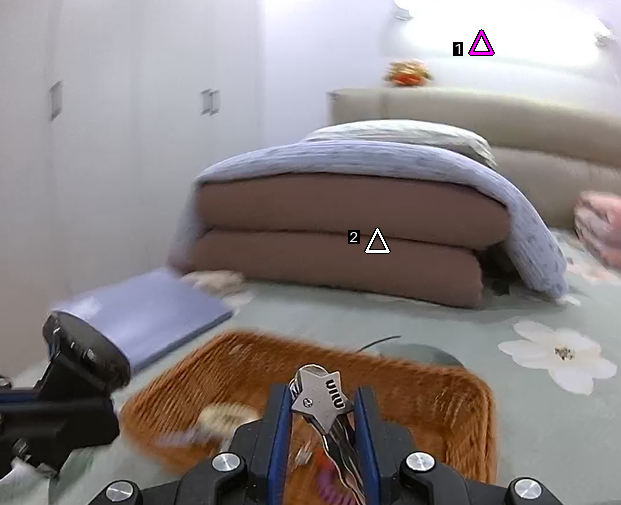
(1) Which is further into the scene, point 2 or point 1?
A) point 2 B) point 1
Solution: B
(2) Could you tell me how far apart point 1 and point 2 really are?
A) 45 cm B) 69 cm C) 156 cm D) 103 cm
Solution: C
